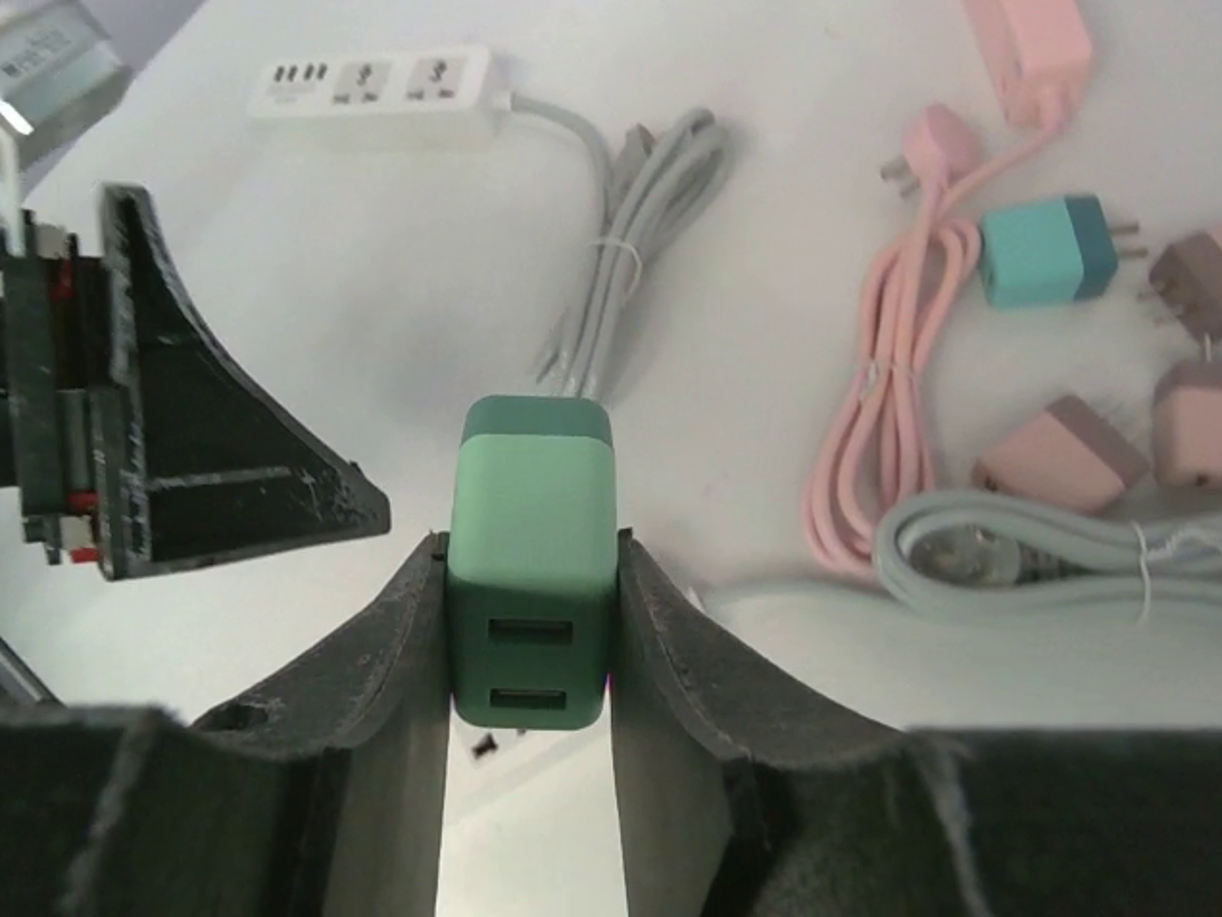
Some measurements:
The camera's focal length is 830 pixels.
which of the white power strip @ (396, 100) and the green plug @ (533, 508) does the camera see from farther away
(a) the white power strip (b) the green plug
a

